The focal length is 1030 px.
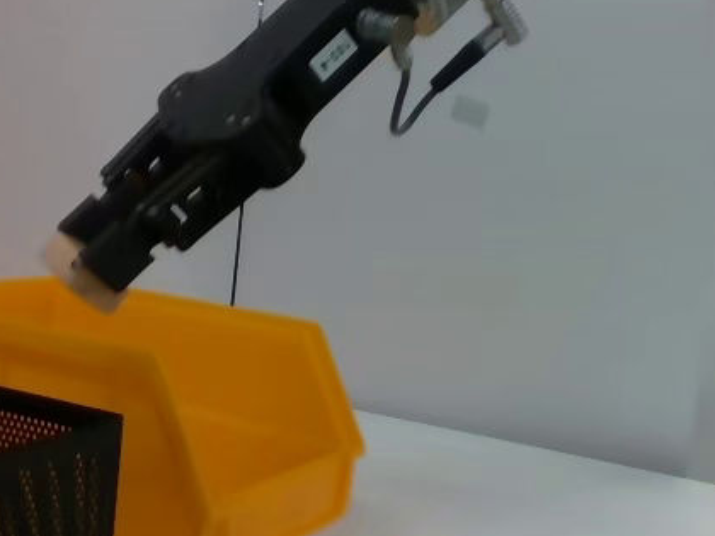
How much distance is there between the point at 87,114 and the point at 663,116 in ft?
1.384

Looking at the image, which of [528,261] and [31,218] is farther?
[528,261]

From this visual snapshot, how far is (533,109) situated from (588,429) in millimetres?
254

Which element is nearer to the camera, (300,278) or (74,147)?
(74,147)

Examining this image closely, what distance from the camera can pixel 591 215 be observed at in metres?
0.804

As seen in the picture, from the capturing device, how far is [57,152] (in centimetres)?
68.9

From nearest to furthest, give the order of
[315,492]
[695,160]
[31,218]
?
1. [315,492]
2. [31,218]
3. [695,160]

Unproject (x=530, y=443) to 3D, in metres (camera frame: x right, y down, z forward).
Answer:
(0.137, 0.139, 0.826)

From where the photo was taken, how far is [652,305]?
0.793m

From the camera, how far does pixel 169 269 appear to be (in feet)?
2.711

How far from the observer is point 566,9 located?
804 millimetres

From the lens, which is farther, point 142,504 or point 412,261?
point 412,261

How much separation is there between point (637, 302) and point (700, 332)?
50 millimetres

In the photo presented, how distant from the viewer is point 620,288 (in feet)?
2.624

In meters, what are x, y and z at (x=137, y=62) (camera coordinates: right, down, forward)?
(-0.160, -0.150, 0.752)

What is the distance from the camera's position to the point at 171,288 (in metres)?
0.831

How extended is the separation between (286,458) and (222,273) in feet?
1.249

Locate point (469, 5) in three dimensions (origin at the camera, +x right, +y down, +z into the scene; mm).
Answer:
(89, -210, 829)

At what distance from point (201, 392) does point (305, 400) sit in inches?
2.51

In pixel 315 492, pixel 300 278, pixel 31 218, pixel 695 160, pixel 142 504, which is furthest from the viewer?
pixel 300 278

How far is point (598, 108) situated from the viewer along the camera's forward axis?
0.799m

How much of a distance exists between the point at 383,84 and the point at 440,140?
2.67 inches

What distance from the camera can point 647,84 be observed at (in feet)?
2.581
